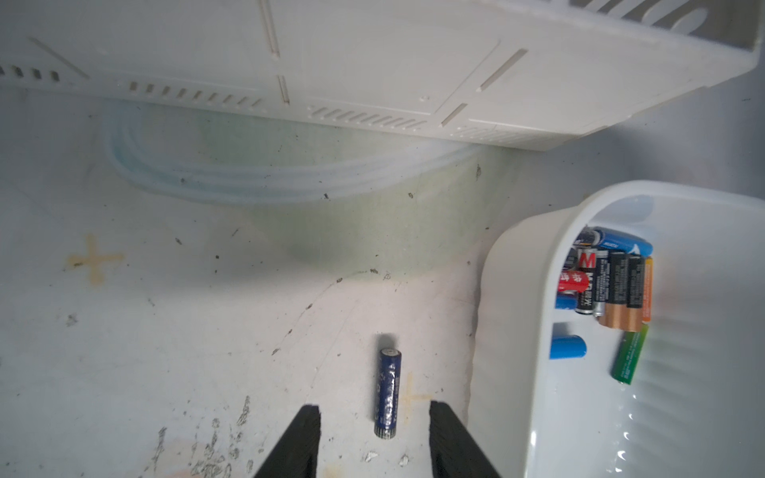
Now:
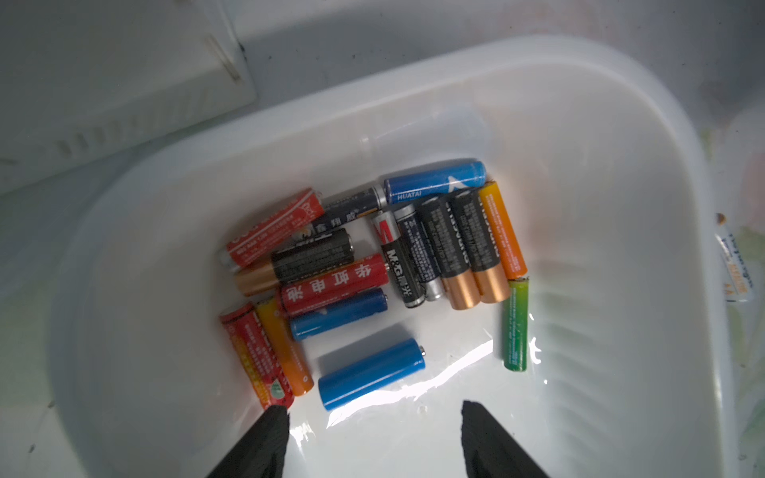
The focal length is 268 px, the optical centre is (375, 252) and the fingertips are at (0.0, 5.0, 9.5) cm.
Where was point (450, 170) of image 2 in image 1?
[636, 241]
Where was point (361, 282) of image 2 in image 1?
[574, 284]
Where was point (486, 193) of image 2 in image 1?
[646, 262]
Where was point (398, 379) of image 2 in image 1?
[568, 356]
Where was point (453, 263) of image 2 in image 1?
[621, 295]
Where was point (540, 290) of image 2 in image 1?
[653, 337]
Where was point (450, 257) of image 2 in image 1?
[621, 291]
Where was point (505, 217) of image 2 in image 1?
[650, 281]
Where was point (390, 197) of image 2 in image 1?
[601, 241]
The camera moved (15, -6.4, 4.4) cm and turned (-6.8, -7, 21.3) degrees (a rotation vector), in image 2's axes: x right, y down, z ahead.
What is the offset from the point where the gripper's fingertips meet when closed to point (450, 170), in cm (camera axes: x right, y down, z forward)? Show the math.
In image 1: (636, 241)
Lens distortion: small
Corrected for the turn = (636, 241) rotated by (6.8, 7, -21.3) degrees = (687, 87)
Disparity in x = 687 − 450 = 237 px
Pixels from centre = 687 − 375 = 312 px
Depth = (focal length × move right − pixels from centre × move ahead) / disparity = (268 × 15 − 312 × 4.4) / 237 = (4020 − 1372.8) / 237 = 2647.2 / 237 = 11.2 cm
Right of the camera ≈ 3.2 cm
Down from the camera ≈ -3.2 cm
Offset = (right, down, depth) − fingertips = (3.2, -3.2, 11.2) − (0.0, 5.0, 9.5) = (3.2, -8.2, 1.7) cm
Between the fingers? no
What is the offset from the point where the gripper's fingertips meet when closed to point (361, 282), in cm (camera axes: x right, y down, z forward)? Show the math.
In image 1: (574, 284)
Lens distortion: small
Corrected for the turn = (574, 284) rotated by (6.8, 7, -21.3) degrees = (624, 165)
Disparity in x = 624 − 361 = 263 px
Pixels from centre = 624 − 375 = 249 px
Depth = (focal length × move right − pixels from centre × move ahead) / disparity = (268 × 15 − 249 × 4.4) / 263 = (4020 − 1095.6) / 263 = 2924.4 / 263 = 11.1 cm
Right of the camera = (x − centre x) × depth / focal length = (361 − 375) × 11.1 / 268 = -0.6 cm
Down from the camera = (y − centre y) × depth / focal length = (282 − 252) × 11.1 / 268 = 1.2 cm
Offset = (right, down, depth) − fingertips = (-0.6, 1.2, 11.1) − (0.0, 5.0, 9.5) = (-0.6, -3.8, 1.6) cm
Between the fingers? no
